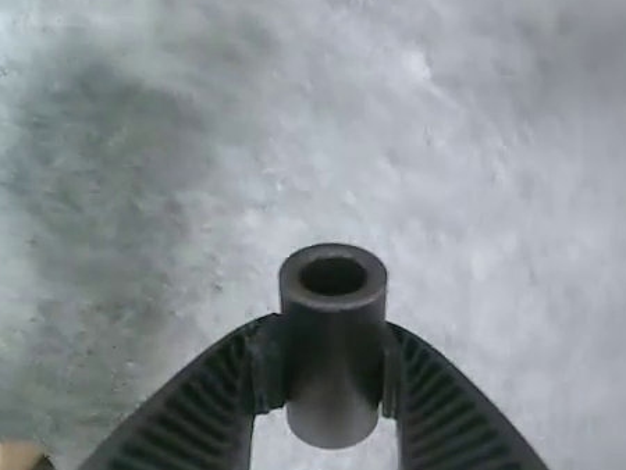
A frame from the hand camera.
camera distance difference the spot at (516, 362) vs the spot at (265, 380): 12.7 cm
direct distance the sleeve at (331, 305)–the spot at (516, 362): 16.1 cm
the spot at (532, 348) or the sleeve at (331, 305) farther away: The spot at (532, 348)
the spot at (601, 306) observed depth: 23.2 cm
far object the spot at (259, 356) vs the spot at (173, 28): The spot at (173, 28)
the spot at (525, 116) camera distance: 21.6 cm
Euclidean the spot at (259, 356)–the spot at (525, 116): 14.6 cm
